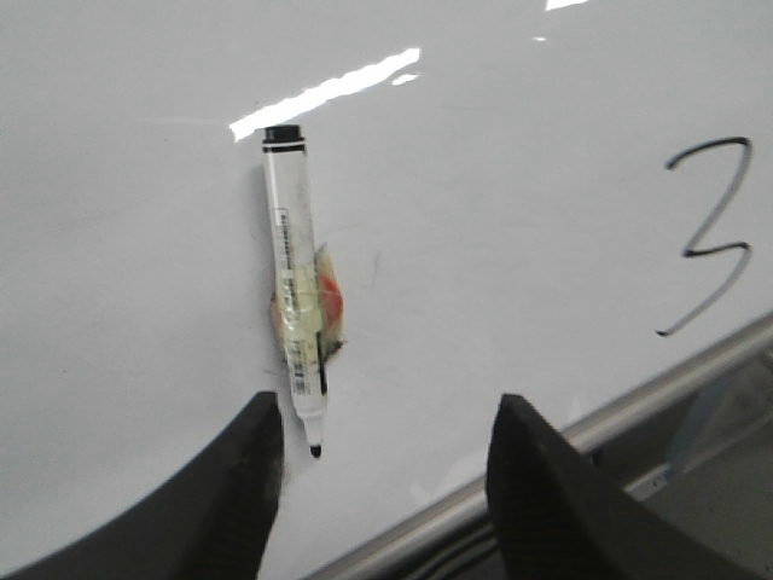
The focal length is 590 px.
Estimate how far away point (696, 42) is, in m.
0.276
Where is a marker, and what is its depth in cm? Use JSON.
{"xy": [283, 144], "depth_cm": 20.6}
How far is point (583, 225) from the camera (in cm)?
28.3
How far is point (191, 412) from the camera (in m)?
0.247
